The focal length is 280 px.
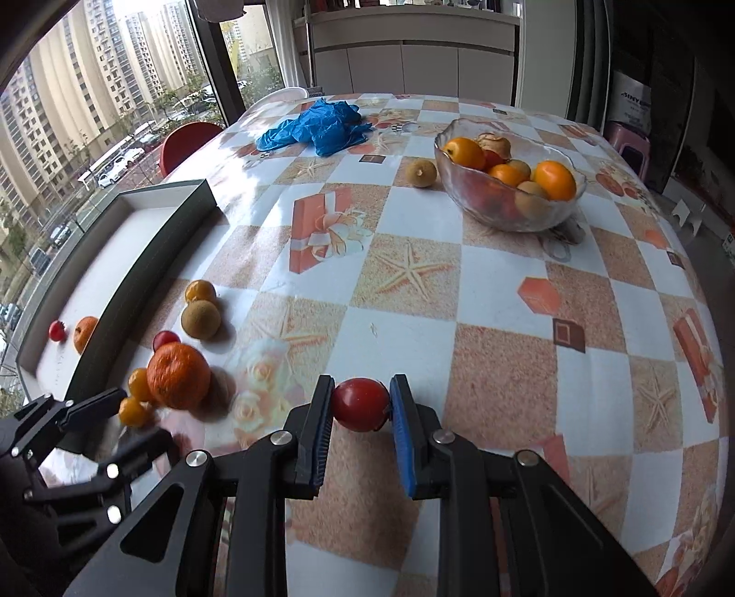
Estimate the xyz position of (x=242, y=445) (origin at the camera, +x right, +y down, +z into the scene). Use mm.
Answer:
(-61, 68, 126)

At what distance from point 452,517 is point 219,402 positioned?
0.450 feet

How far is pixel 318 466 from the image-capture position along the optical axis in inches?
2.71

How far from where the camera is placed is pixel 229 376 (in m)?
0.149

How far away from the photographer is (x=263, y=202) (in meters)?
0.243

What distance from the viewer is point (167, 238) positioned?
0.204m

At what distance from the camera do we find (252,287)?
18.3 centimetres

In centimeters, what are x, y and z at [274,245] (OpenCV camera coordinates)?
(-6.6, -5.2, 20.4)

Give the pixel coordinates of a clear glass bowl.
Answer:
(508, 214)

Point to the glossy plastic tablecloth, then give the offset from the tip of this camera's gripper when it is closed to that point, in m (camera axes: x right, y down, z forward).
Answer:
(506, 294), offset (0.088, -0.048, 0.027)

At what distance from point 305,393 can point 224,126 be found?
1443 millimetres

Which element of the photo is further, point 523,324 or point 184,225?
point 184,225

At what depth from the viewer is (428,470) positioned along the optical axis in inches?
2.59

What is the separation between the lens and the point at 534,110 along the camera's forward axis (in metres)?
0.892

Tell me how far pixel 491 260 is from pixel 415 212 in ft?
0.232

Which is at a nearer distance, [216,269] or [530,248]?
[530,248]

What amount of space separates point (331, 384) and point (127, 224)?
1.252ft

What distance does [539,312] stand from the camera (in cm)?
14.7

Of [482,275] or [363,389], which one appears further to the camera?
[482,275]
